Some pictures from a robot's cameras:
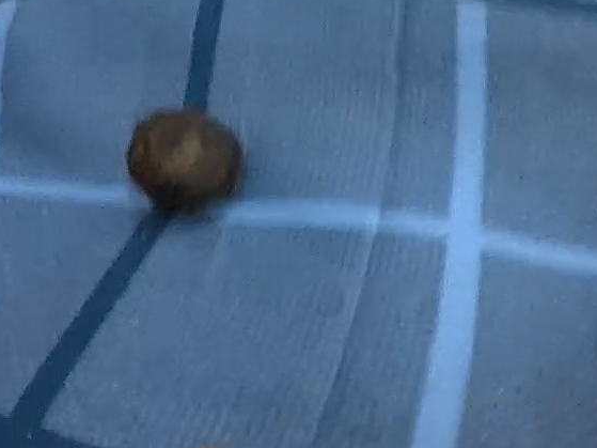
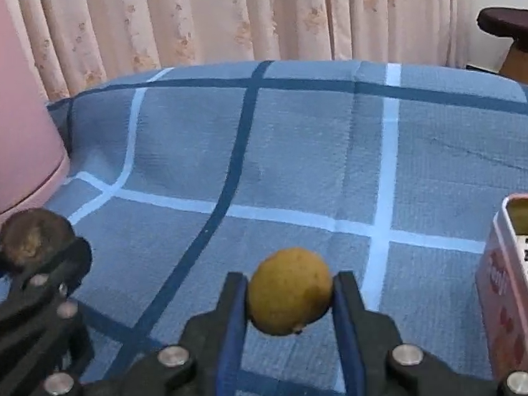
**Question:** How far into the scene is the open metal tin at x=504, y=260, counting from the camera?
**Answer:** about 14.4 cm

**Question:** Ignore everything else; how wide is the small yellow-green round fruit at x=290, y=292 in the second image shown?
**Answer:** about 2.5 cm

